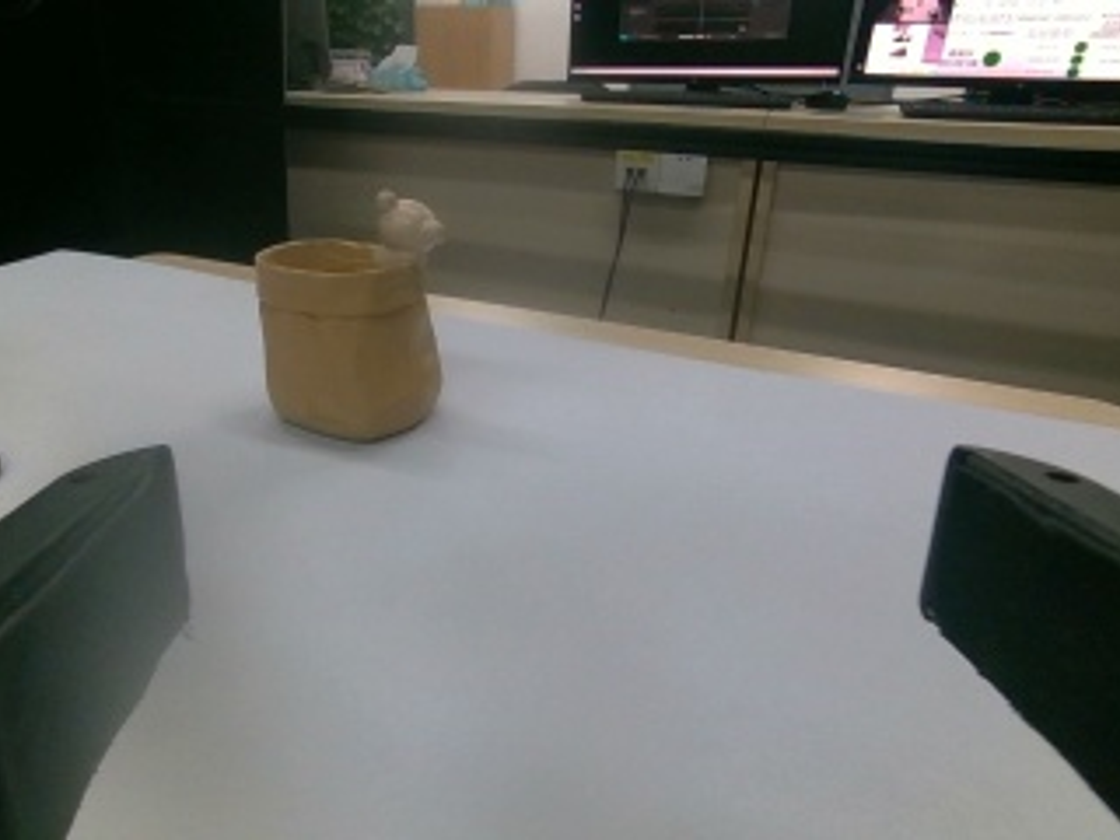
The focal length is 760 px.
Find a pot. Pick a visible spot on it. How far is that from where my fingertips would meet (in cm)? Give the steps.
Where the fingertips would meet: pixel (541, 477), depth ≈ 11.2 cm
Pot: pixel (348, 337), depth ≈ 32.8 cm
Forward = object depth - fingertip depth = 32.8 - 11.2 = 21.6 cm
Right of the fingertips ≈ -6.6 cm
Down from the fingertips ≈ -4.5 cm
Total distance = sqrt(forward^2 + right^2 + down^2) = sqrt(21.6^2 + (-6.6)^2 + (-4.5)^2) = 23.0 cm
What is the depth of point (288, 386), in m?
0.348
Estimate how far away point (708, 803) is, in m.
0.182
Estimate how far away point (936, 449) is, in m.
0.345
